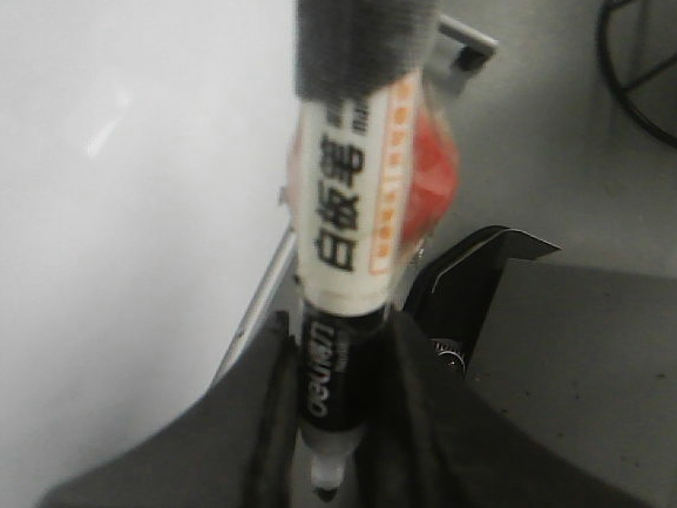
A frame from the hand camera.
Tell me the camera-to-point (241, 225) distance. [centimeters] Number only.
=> 32.4
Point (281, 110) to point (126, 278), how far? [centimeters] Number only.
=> 12.2
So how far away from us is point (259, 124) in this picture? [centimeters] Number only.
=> 30.8
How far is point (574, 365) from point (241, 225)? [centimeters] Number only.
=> 48.4
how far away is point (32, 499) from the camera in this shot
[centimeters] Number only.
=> 27.0
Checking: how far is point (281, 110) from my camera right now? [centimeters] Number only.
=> 31.8
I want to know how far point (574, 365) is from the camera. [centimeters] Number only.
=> 65.8
